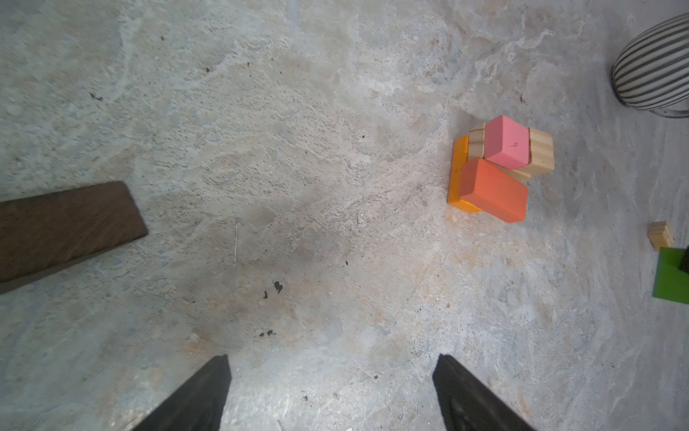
Question: Is the pink cube located at (x=506, y=138) down or up from the dark brown block located at (x=58, y=228) as it appears in the image?
[a] up
[b] down
Answer: a

Question: Which way do you shift the gripper sideways to widen the gap between it and the pink cube located at (x=506, y=138)?
[a] left
[b] right
Answer: a

Question: To place the dark brown block located at (x=58, y=228) at the pink cube located at (x=506, y=138), which direction across the image would it travel, left or right?
[a] left
[b] right
Answer: b

Question: The pink cube located at (x=506, y=138) stays put; to reach it, must the dark brown block located at (x=58, y=228) move farther from the camera or closer to it?
[a] closer
[b] farther
Answer: b

